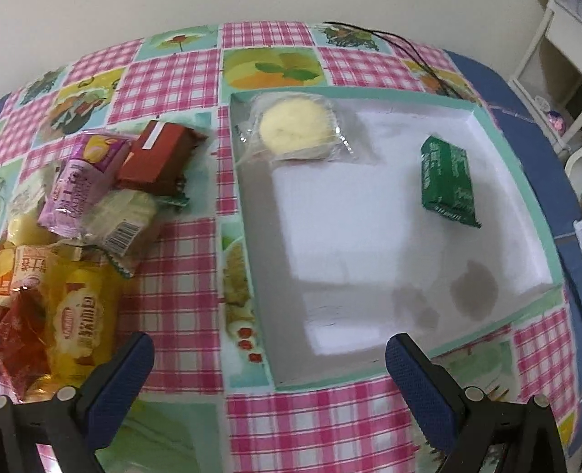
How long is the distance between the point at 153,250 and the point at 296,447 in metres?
0.166

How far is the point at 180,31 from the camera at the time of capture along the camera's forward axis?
30.9 cm

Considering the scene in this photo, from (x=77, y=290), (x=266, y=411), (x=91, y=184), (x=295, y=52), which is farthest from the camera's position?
(x=295, y=52)

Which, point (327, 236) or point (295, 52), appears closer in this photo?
point (327, 236)

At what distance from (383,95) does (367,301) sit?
0.199 m

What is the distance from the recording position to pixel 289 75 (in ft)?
0.885

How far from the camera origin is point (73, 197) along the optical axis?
0.159 m

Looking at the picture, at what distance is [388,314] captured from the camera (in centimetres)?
17.9

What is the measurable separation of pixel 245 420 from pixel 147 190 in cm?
17.4

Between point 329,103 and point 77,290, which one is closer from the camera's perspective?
point 77,290

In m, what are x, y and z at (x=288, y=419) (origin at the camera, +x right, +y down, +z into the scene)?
(0.001, 0.112, 0.147)

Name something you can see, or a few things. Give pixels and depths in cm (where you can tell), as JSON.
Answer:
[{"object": "black cable", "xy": [413, 51]}, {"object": "wrapped yellow cake", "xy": [294, 126], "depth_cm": 18.9}, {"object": "green packet", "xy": [445, 180], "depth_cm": 19.9}]

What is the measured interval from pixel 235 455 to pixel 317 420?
0.057 metres

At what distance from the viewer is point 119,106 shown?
24.0 cm

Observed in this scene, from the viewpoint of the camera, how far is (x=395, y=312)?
17.9 centimetres

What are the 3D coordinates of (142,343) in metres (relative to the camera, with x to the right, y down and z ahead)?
(-0.053, 0.038, 0.085)

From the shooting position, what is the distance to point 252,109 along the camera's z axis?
0.200 metres

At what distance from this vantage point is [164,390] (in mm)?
145
